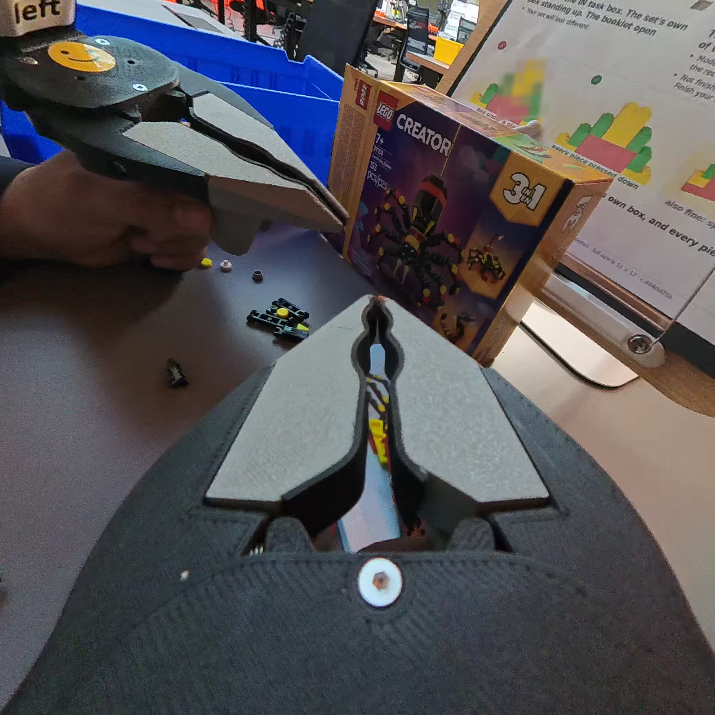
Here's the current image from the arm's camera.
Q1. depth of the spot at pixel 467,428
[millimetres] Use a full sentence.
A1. The spot at pixel 467,428 has a depth from the camera of 78mm.

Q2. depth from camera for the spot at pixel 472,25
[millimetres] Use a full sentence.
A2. Seen from the camera, the spot at pixel 472,25 lies at a depth of 3368mm.

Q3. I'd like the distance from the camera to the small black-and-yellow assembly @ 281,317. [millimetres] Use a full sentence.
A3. From the viewpoint of this photo, the small black-and-yellow assembly @ 281,317 is 254mm away.

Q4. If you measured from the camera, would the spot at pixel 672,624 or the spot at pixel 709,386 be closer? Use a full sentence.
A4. Between the spot at pixel 672,624 and the spot at pixel 709,386, the one more in the foreground is the spot at pixel 672,624.

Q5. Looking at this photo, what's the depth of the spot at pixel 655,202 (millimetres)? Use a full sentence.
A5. The distance from the camera to the spot at pixel 655,202 is 211mm.

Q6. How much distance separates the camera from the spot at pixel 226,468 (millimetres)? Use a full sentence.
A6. From the lens, the spot at pixel 226,468 is about 73mm away.

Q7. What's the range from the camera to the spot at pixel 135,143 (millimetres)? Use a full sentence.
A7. The estimated depth of the spot at pixel 135,143 from the camera is 158mm.

